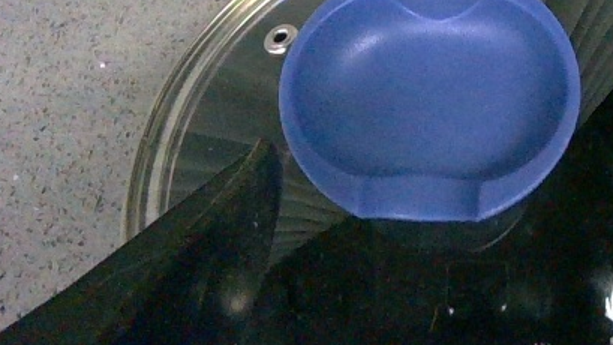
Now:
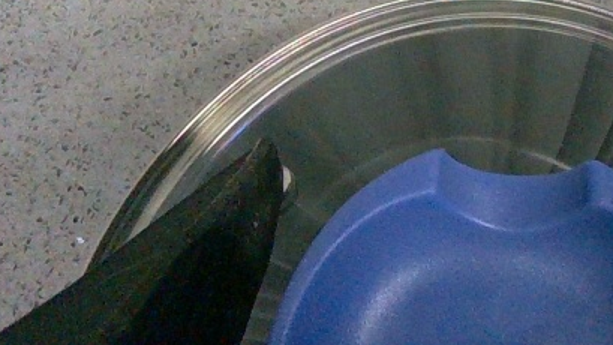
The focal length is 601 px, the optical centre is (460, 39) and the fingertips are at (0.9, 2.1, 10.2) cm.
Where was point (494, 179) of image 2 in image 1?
out of view
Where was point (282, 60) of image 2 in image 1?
out of view
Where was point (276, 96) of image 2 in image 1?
out of view
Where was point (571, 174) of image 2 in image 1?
out of view
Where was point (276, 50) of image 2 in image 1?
out of view
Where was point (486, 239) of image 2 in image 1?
[422, 22]
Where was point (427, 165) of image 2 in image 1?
out of view
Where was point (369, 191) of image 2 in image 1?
out of view
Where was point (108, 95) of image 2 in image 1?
[149, 41]
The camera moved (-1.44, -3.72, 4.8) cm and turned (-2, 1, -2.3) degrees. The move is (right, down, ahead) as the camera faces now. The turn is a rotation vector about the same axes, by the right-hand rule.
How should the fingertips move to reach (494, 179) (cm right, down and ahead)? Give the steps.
Match in image 1: out of view, so can't triangulate
Estimated depth: about 8.9 cm
Right of the camera = (x - centre x) * depth / focal length = (494 - 460) * 8.9 / 601 = 0.5 cm
Down from the camera = (y - centre y) * depth / focal length = (179 - 39) * 8.9 / 601 = 2.1 cm
Offset = (right, down, depth) - fingertips = (0.5, 2.1, 8.9) - (0.9, 2.1, 10.2) = (-0.4, 0.0, -1.3) cm
Between the fingers? yes
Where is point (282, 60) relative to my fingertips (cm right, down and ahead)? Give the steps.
Match in image 1: out of view, so can't triangulate
Estimated depth: about 14.3 cm
Right of the camera = (x - centre x) * depth / focal length = (282 - 460) * 14.3 / 601 = -4.2 cm
Down from the camera = (y - centre y) * depth / focal length = (60 - 39) * 14.3 / 601 = 0.5 cm
Offset = (right, down, depth) - fingertips = (-4.2, 0.5, 14.3) - (0.9, 2.1, 10.2) = (-5.1, -1.6, 4.1) cm
Between the fingers? no
